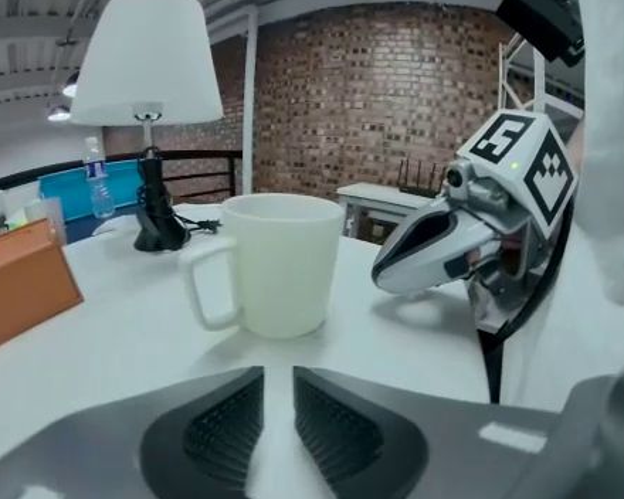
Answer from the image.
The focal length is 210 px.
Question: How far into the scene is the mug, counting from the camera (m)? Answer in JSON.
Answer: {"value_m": 0.126}

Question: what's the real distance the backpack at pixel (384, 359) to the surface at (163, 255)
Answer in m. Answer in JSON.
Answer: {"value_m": null}

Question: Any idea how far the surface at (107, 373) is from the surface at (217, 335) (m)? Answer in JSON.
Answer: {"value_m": 0.090}

